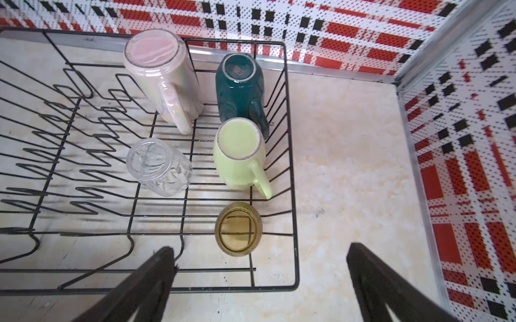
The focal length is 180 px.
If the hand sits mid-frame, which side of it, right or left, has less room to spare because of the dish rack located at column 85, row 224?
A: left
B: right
A: left

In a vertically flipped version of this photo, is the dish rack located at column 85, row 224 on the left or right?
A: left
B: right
A: left

